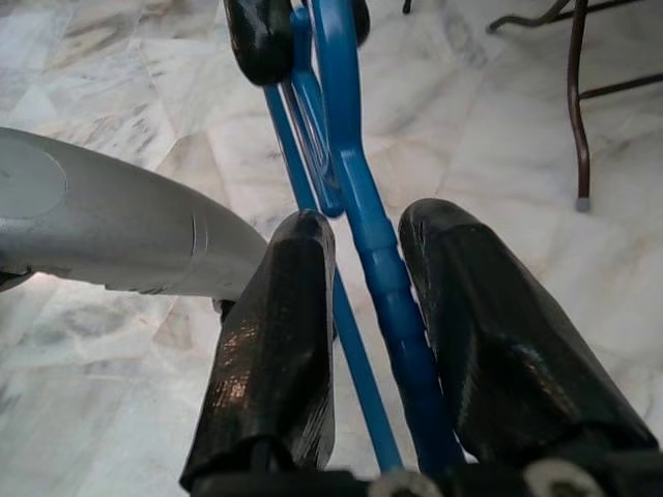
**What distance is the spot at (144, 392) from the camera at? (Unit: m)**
0.82m

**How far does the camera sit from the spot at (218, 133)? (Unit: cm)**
103cm

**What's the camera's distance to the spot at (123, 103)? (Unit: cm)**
117cm

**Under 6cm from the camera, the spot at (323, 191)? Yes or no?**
no

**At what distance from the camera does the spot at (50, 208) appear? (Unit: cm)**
24cm

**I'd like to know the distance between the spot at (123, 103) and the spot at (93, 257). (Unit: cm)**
109cm

